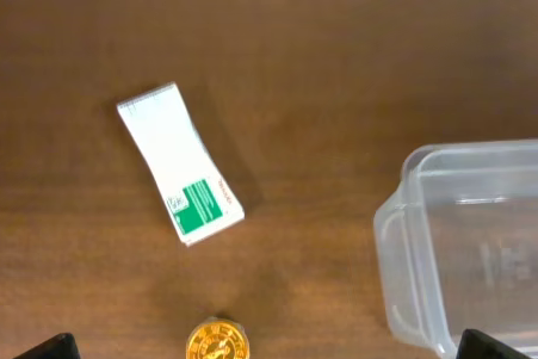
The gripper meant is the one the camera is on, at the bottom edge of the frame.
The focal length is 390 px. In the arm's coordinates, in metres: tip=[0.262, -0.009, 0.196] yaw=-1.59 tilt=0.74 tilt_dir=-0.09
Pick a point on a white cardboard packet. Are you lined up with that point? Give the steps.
White cardboard packet: pixel (201, 200)
Where the gripper would land if lowered vertically: (252, 337)
Error right in the picture ≈ -0.041 m
Error up in the picture ≈ 0.097 m
Picture right, in the arm's axes = (cos(yaw), sin(yaw)) = (cos(-1.59), sin(-1.59)) = (-0.019, -1.000)
Picture up, in the arm's axes = (-sin(yaw), cos(yaw)) = (1.000, -0.019)
Move = error right × picture right + error up × picture up = -0.041 × (-0.019, -1.000) + 0.097 × (1.000, -0.019) = (0.098, 0.039) m
Target = tip + move = (0.262, -0.009) + (0.098, 0.039) = (0.360, 0.030) m
Distance to move = √(0.098² + 0.039²) = 0.105 m
Lined up (within 0.02 m)? 0.105 ≥ 0.02, so no
